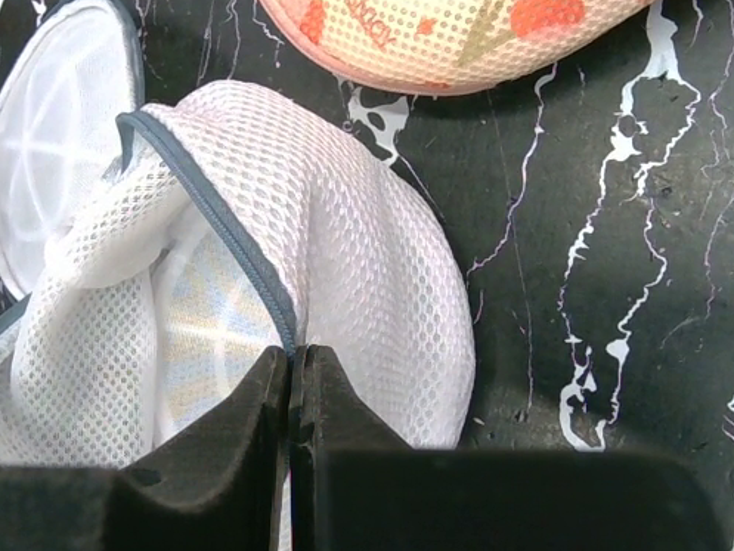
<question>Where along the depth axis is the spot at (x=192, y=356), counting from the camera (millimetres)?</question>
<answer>I'd estimate 209 millimetres.</answer>
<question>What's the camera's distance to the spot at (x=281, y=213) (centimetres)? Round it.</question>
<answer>The spot at (x=281, y=213) sits about 15 centimetres away.</answer>
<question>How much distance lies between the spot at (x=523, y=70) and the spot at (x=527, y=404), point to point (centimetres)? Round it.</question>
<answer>About 12 centimetres apart.</answer>
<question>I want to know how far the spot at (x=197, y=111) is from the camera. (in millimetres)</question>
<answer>Looks like 166 millimetres.</answer>
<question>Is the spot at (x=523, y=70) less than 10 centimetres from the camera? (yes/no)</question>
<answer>No.</answer>
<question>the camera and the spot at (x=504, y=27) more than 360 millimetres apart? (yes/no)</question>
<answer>No.</answer>
